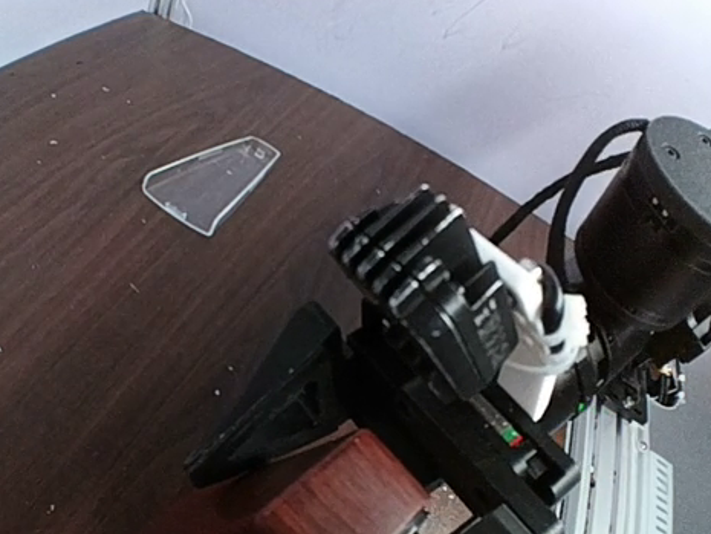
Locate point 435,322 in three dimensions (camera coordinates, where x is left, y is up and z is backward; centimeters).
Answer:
(-1.5, -1.0, -9.5)

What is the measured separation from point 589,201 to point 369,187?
333 millimetres

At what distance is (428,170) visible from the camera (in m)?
0.615

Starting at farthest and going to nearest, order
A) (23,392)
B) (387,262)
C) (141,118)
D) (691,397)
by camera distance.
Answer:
1. (691,397)
2. (141,118)
3. (23,392)
4. (387,262)

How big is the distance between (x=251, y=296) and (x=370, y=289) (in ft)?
0.963

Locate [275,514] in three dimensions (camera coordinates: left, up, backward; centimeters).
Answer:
(1.7, -5.3, -10.1)

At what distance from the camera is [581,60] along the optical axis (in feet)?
1.864

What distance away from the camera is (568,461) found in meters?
0.138

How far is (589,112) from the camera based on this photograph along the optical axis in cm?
60.1

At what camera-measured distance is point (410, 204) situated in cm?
10.6

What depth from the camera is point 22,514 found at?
0.711 ft

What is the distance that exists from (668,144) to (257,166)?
40.8cm

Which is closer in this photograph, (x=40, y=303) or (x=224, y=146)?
(x=40, y=303)

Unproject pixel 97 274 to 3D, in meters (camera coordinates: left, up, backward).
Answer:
(0.187, -0.003, -0.341)

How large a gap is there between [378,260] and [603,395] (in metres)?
0.453

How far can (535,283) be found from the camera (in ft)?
0.357

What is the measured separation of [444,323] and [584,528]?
0.369m

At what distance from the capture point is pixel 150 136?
0.466 metres

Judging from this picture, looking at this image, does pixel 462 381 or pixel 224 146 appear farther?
pixel 224 146

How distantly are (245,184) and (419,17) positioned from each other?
0.341 m

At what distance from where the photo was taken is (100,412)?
27.7 centimetres

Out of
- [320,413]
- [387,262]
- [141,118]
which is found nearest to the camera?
[387,262]

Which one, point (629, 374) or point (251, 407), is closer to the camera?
point (251, 407)
